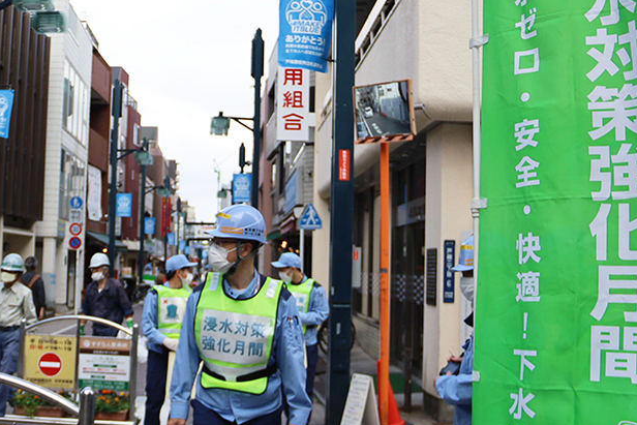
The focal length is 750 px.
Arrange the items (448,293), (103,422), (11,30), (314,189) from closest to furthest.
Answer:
1. (103,422)
2. (448,293)
3. (314,189)
4. (11,30)

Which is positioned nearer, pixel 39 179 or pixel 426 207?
pixel 426 207

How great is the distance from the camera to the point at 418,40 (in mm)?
9569

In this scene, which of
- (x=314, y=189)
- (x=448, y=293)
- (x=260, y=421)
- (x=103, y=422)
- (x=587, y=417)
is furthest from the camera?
(x=314, y=189)

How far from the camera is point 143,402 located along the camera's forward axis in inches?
414

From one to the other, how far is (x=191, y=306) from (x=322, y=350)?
548 inches

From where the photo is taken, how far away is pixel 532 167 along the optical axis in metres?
3.50

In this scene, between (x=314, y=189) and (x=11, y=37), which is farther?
(x=11, y=37)

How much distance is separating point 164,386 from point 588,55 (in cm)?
567

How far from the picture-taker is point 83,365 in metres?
8.07

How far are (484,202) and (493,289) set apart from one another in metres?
0.41

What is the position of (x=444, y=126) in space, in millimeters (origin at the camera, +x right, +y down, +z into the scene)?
(1637, -1123, 10034)

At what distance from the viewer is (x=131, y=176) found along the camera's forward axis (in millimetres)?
68601

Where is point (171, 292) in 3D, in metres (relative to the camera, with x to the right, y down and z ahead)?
(-1.57, 0.85, 7.90)

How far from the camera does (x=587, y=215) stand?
3336 mm

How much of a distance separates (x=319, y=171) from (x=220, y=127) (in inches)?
258

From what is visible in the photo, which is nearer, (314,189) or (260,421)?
(260,421)

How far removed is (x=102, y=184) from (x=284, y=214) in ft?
69.0

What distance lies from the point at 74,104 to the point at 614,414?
127 ft

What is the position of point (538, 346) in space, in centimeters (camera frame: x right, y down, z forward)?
(97, 60, 340)

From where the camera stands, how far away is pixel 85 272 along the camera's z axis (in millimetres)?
47227

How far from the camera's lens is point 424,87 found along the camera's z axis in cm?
948

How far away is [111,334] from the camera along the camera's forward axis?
13081mm
